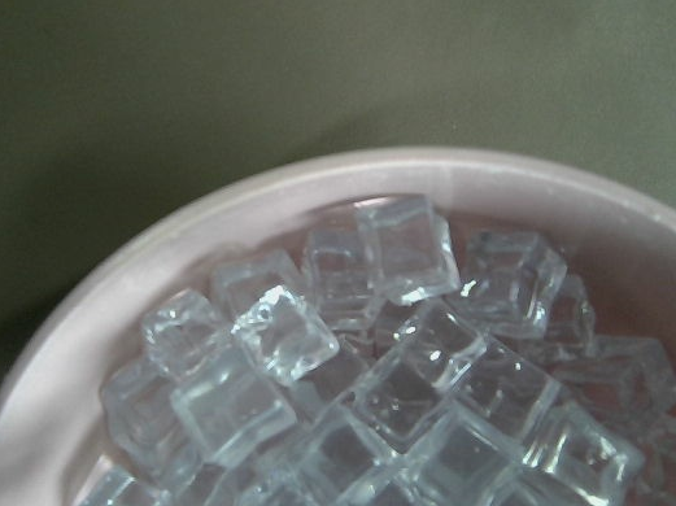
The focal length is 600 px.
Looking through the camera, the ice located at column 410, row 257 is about 16cm away.
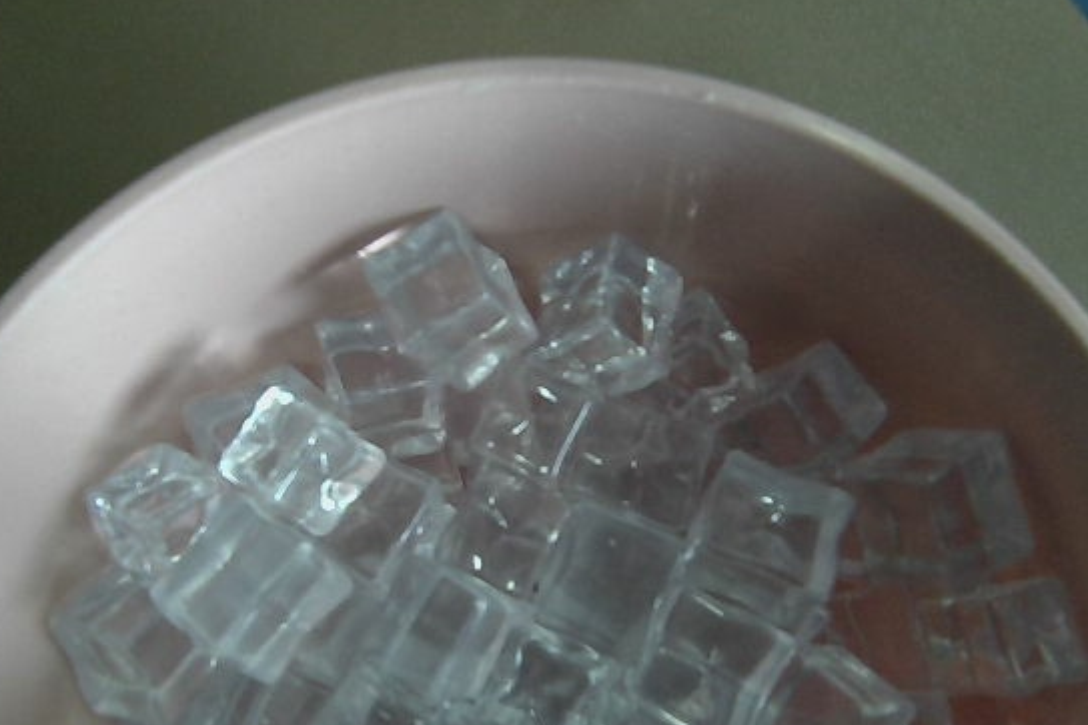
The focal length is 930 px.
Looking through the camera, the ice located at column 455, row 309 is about 17cm away.
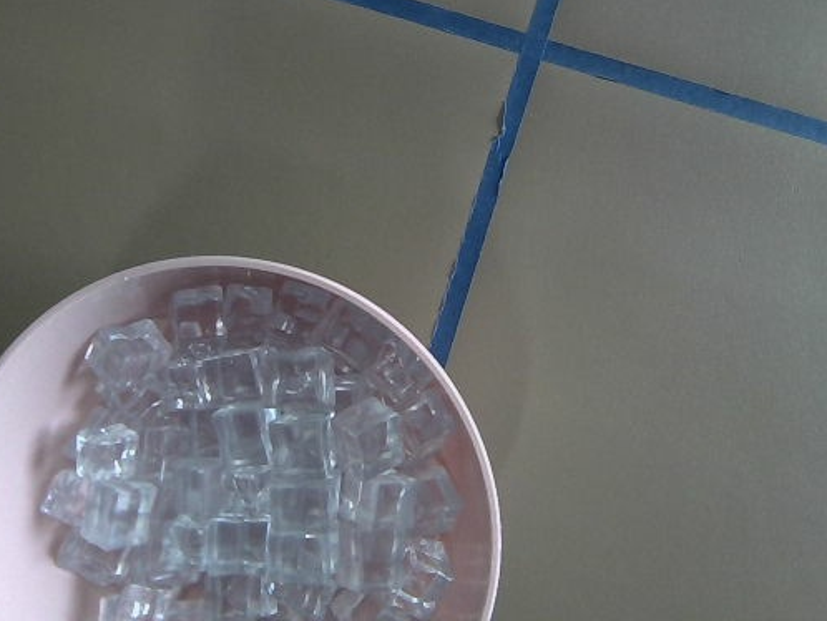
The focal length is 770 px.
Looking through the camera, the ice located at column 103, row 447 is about 31cm away.
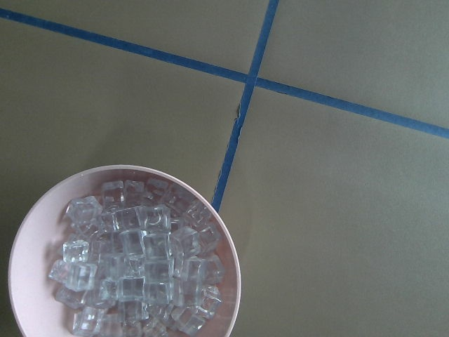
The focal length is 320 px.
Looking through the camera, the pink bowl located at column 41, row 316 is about 30cm away.
